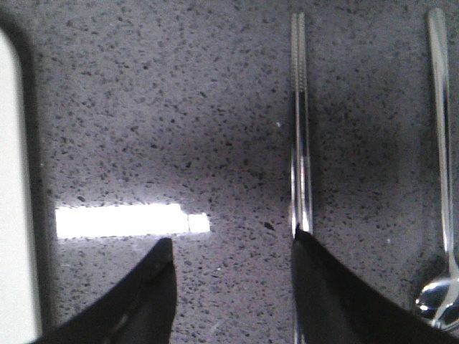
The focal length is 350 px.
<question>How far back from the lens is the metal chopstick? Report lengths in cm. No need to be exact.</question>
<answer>20 cm.</answer>
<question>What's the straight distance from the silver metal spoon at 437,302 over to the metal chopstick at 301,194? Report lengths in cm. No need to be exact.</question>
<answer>10 cm.</answer>
